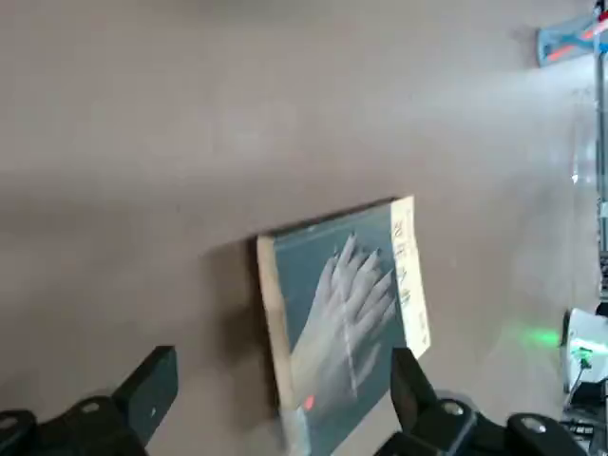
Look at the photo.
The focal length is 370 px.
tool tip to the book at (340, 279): 12.6 cm
